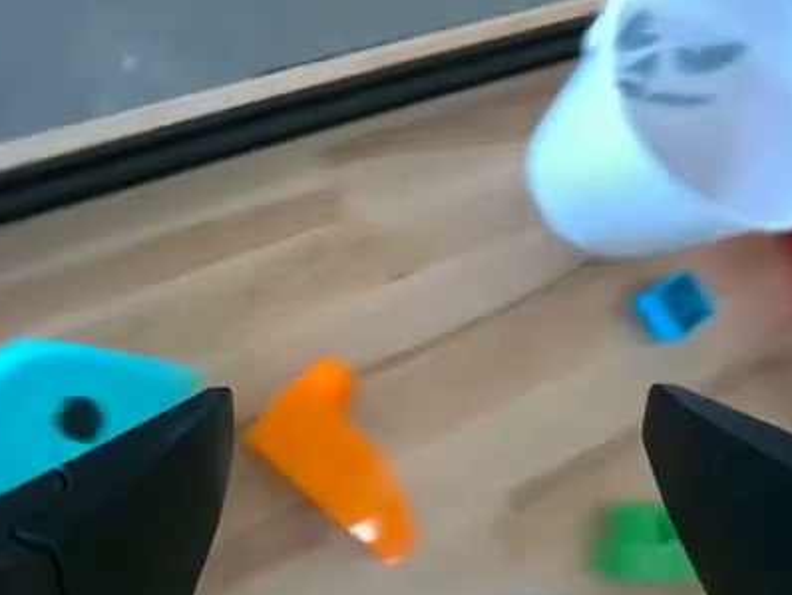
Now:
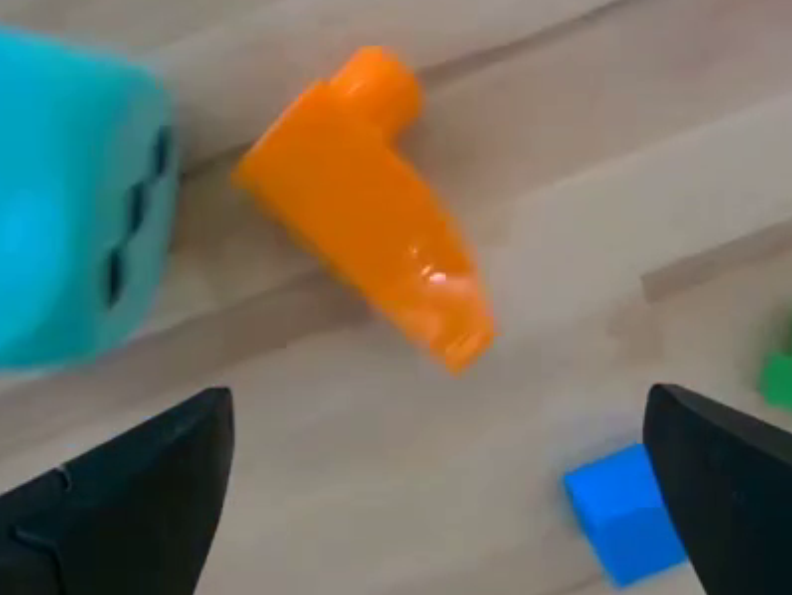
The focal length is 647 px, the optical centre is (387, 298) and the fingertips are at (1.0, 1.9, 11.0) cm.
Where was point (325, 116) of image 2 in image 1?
[300, 398]
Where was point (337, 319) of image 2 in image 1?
[310, 540]
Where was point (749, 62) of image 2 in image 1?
[541, 357]
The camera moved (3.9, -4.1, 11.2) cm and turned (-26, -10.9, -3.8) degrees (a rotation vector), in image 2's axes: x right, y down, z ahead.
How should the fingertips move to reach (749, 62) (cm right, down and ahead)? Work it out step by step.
Match in image 1: (541, 357)
Lens distortion: small
Without the rotation = (541, 357) rotated by (26, 10.9, 3.8) degrees = (702, 62)
Parallax in x = 702 - 749 = -47 px
Pixels from centre = 702 - 387 = 315 px
Depth = (focal length · move right - pixels from centre · move ahead) / parallax = (647 · 3.9 - 315 · 11.2) / (-47) = (2523.3 - 3528) / (-47) = -1004.7 / (-47) = 21.4 cm
Right of the camera ≈ 12.1 cm
Down from the camera ≈ -7.9 cm
Offset = (right, down, depth) - fingertips = (12.1, -7.9, 21.4) - (1.0, 1.9, 11.0) = (11.1, -9.8, 10.4) cm
Between the fingers? no
